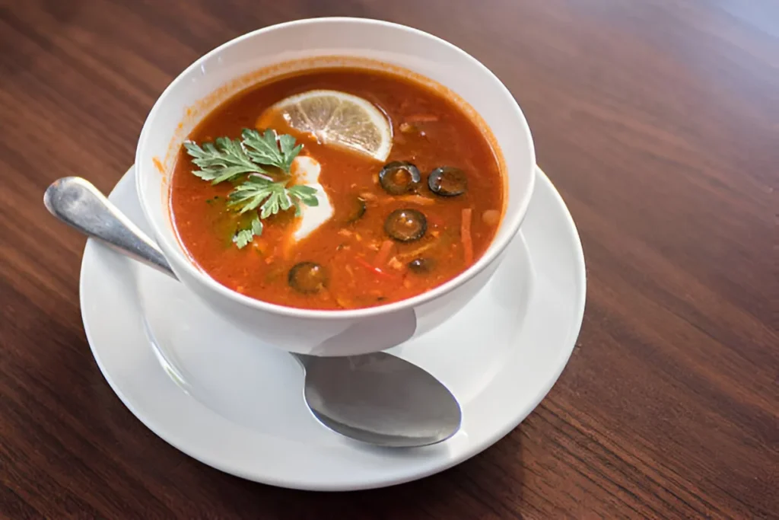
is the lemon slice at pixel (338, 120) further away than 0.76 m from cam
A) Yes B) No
B
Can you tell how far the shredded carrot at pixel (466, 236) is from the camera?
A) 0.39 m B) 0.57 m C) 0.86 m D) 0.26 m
A
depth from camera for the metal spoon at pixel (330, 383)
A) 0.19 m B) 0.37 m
B
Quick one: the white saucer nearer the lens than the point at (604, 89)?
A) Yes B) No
A
